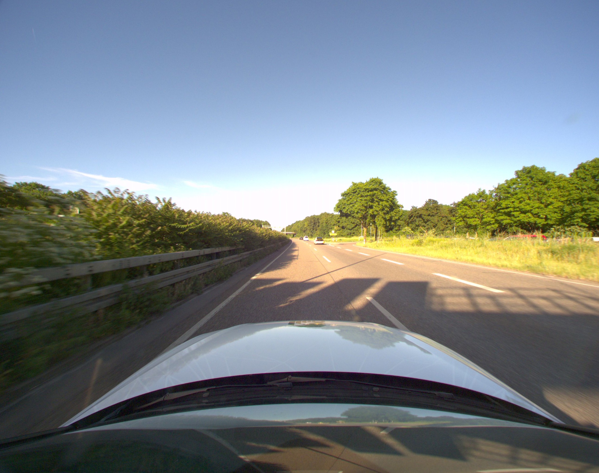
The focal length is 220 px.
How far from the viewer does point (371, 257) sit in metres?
16.6

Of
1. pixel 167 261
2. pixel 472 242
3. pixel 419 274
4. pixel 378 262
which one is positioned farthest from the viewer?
pixel 472 242

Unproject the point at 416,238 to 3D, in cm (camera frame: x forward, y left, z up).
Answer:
(2736, -1377, -45)

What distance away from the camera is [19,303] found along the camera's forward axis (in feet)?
7.42

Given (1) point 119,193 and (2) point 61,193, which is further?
(1) point 119,193

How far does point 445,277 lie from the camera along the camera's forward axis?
26.7ft

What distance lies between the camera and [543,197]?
34.1 metres

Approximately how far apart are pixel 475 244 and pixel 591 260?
8211 mm

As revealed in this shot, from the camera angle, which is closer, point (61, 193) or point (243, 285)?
point (61, 193)

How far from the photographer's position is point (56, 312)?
2940 mm

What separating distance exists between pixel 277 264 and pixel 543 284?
10729mm

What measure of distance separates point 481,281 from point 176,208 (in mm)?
10260

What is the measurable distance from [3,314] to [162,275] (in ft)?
9.49

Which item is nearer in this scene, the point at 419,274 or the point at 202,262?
the point at 202,262

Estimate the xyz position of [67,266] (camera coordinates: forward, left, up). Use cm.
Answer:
(323, 341, -44)

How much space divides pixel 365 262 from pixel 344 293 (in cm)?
730

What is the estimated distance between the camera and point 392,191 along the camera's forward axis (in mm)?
44241

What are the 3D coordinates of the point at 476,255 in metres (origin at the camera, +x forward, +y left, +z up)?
(14.39, -11.11, -1.31)

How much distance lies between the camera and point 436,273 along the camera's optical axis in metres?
9.01

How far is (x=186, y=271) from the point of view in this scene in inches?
240

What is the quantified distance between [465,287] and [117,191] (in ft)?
31.8

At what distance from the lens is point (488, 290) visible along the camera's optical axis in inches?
244

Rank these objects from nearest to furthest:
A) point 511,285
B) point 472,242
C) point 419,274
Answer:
point 511,285 → point 419,274 → point 472,242
